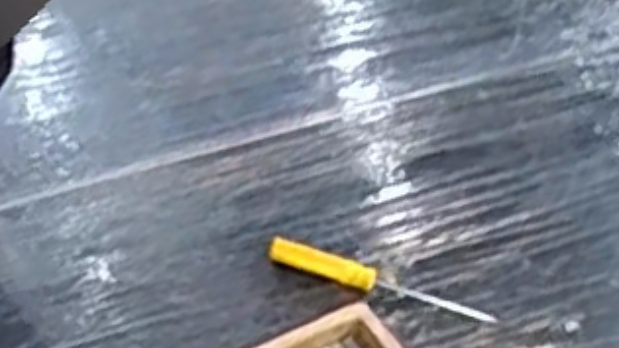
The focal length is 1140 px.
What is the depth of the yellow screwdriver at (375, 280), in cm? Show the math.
Opposite edges: (268, 247), (496, 321)
Real size across the view ≈ 24.3 cm
Size in pixels = √((496 - 268)² + (321 - 247)²) = 240 px
Distance = focal length × real size / size in pixels = 1140 × 24.3 / 240 = 115.4 cm
